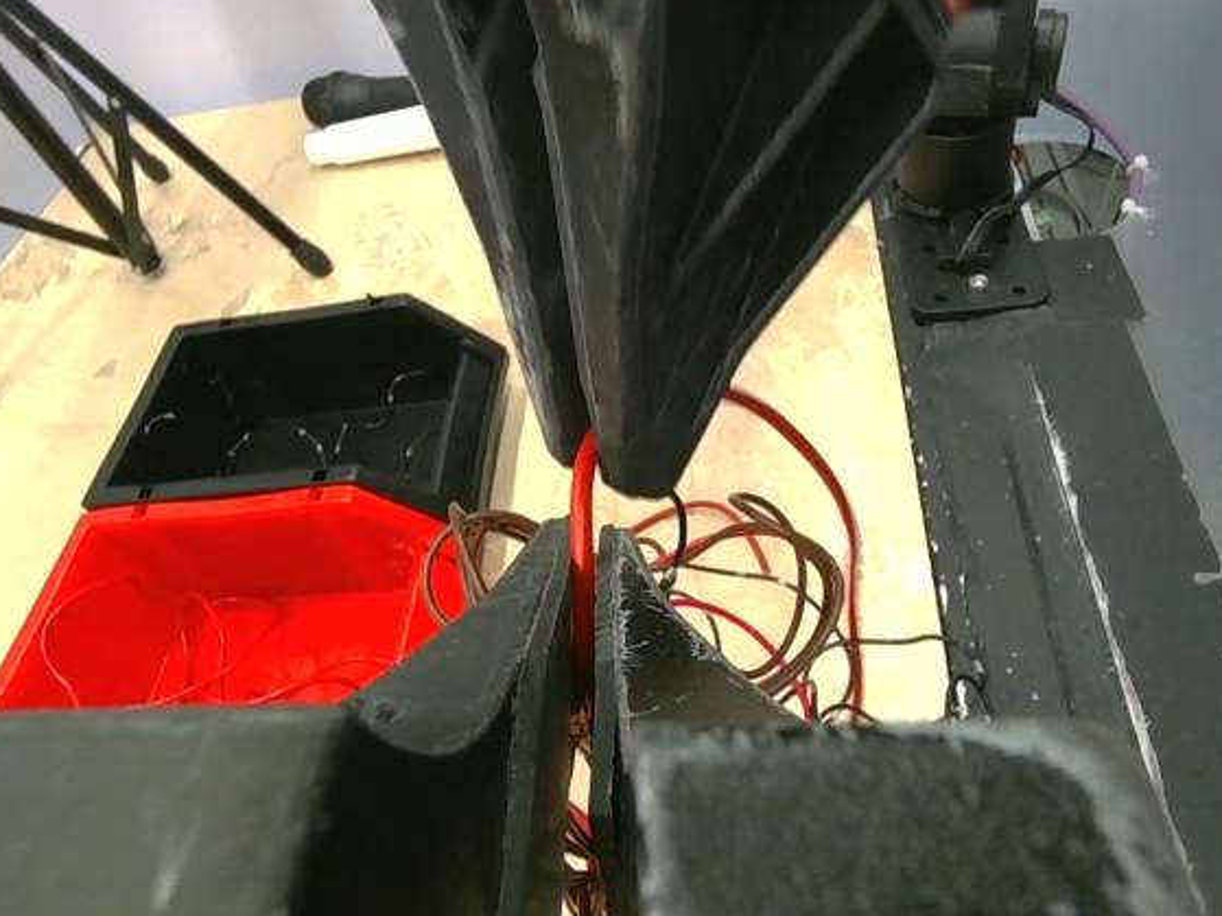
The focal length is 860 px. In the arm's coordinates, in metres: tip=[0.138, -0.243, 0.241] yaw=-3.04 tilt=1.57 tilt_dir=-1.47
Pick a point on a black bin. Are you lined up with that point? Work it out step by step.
Black bin: at (374, 392)
Going straight down, the gripper lands at: (747, 865)
Error right in the image ≈ -0.187 m
Error up in the image ≈ 0.251 m
Image right, in the arm's axes = (cos(yaw), sin(yaw)) = (cos(-3.04), sin(-3.04)) = (-0.995, -0.101)
Image up, in the arm's axes = (-sin(yaw), cos(yaw)) = (0.101, -0.995)
Move = error right * image right + error up * image up = -0.187 * (-0.995, -0.101) + 0.251 * (0.101, -0.995) = (0.211, -0.231) m
Goal = tip + move = (0.138, -0.243) + (0.211, -0.231) = (0.349, -0.474) m
Length of the move = sqrt(0.211^2 + (-0.231)^2) = 0.313 m
Lined up (within 0.02 m)? 0.313 >= 0.02, so no
